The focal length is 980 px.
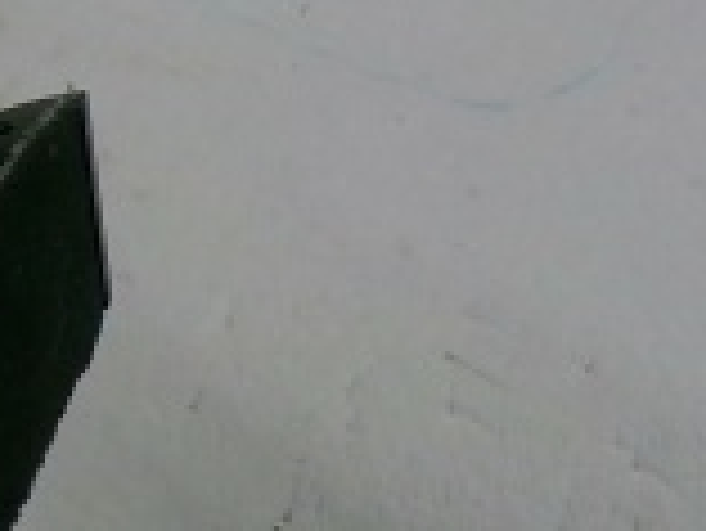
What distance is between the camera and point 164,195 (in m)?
0.210

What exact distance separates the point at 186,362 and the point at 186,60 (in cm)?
8.8

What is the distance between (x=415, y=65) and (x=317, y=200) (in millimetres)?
50

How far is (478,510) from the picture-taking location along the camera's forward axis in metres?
0.166

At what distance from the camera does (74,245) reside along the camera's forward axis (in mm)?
100

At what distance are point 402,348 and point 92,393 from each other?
2.26 inches

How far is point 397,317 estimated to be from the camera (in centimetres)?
19.0

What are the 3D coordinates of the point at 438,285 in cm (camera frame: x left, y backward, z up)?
(-1.7, -19.5, -0.4)

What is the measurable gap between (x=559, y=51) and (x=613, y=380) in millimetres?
95

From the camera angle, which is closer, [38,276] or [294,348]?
[38,276]

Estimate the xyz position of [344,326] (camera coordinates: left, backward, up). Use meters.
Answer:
(0.002, -0.189, -0.011)

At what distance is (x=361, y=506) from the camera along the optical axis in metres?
0.166

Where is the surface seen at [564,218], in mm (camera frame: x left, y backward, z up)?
(-45, -206, 10)

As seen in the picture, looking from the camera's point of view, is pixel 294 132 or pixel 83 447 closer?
pixel 83 447

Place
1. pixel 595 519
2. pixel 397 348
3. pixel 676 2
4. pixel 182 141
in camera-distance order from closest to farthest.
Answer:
pixel 595 519, pixel 397 348, pixel 182 141, pixel 676 2

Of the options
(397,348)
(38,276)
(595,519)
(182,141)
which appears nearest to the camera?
(38,276)

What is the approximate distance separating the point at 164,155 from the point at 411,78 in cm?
6.2

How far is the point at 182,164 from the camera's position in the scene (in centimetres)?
21.7

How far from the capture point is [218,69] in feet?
0.775

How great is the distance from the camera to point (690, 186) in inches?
8.33

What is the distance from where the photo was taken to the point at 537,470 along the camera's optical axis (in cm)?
17.0

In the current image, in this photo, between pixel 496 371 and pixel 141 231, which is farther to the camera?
pixel 141 231

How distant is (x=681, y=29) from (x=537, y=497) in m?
0.137
